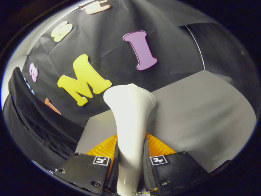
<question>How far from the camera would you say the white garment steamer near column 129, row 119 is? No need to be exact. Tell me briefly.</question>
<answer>Somewhere near 12 cm.</answer>
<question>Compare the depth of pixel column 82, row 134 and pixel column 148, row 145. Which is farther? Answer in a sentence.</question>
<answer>Pixel column 82, row 134, it's more distant.</answer>
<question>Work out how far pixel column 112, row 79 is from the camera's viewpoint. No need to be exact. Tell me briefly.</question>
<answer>Close to 59 cm.</answer>
